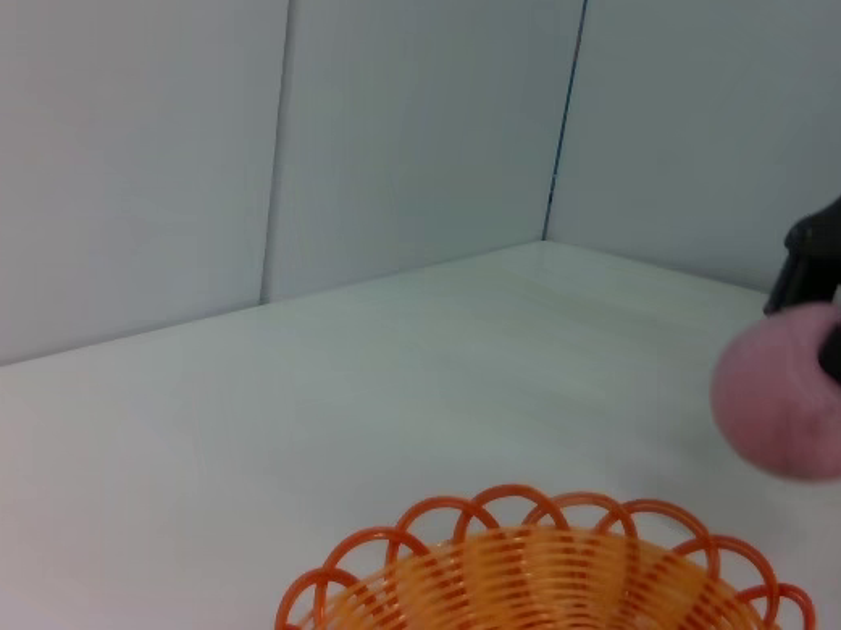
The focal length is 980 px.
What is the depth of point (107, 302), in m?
0.528
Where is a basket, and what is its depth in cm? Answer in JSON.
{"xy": [544, 572], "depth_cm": 31.5}
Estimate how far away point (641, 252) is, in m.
0.839
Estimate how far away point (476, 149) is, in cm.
75.5
